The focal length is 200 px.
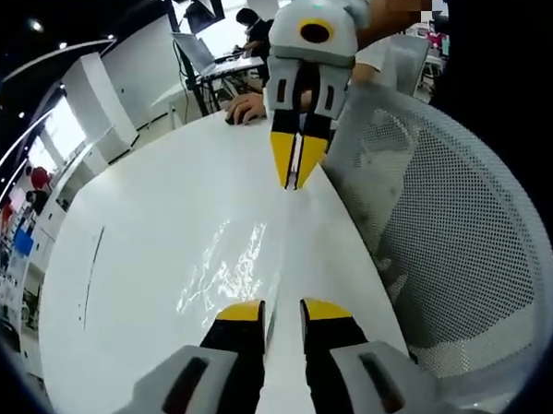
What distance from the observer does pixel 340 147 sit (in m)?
0.303

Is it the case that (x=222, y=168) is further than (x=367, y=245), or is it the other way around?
(x=222, y=168)

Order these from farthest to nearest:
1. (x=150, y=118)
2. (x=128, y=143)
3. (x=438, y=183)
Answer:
(x=150, y=118), (x=128, y=143), (x=438, y=183)

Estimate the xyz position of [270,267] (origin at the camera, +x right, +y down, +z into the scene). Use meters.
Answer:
(-0.009, 0.079, 0.246)

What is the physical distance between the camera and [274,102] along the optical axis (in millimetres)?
163

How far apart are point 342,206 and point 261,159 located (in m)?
0.202

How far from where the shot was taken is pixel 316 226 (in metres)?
0.271

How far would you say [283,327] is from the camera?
7.61 inches

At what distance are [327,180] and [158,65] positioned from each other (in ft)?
15.871

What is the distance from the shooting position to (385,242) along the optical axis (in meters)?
0.239

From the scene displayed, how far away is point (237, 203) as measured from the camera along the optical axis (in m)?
0.332

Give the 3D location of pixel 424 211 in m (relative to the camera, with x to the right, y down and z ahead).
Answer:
(0.176, 0.005, 0.184)

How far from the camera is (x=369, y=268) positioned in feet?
0.698

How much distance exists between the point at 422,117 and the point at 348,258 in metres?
0.202

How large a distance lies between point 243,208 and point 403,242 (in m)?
0.250

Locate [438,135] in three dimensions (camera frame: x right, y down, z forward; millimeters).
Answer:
(183, -83, 154)

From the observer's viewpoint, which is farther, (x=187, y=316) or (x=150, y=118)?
(x=150, y=118)

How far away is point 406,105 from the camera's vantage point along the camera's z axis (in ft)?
0.594

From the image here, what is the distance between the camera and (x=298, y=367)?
159 millimetres

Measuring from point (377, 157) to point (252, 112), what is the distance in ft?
1.249

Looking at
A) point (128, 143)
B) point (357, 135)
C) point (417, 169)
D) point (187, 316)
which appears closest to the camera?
point (417, 169)

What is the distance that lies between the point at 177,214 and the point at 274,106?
28.8cm

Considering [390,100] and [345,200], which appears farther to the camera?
[345,200]
